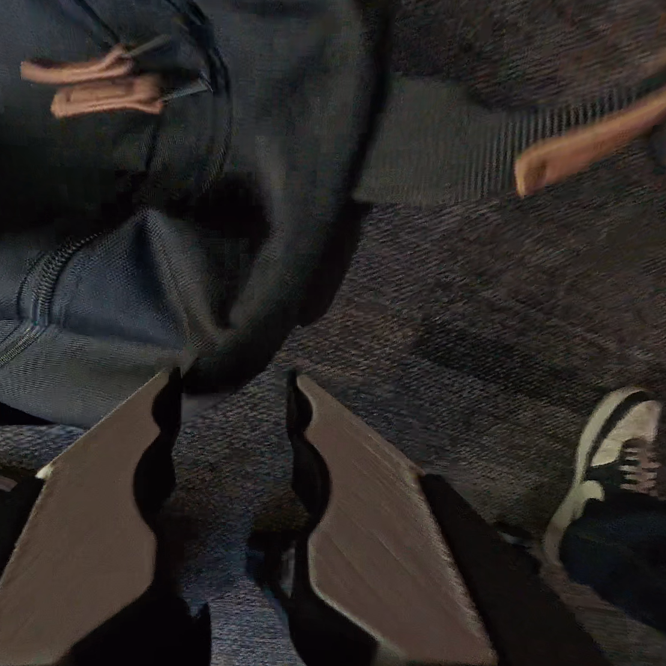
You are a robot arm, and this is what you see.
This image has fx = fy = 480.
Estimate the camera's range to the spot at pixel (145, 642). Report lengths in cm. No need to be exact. Looks like 6 cm.
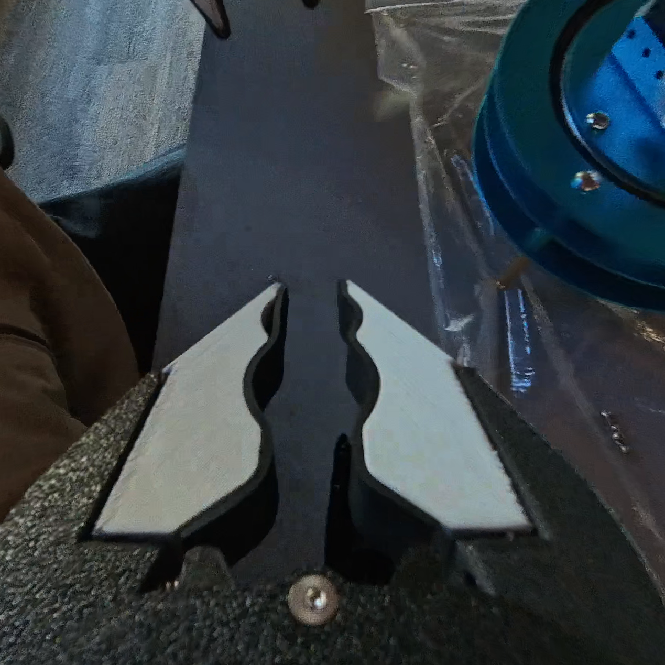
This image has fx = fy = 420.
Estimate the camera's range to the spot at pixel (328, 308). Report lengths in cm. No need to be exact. Looks like 20 cm.
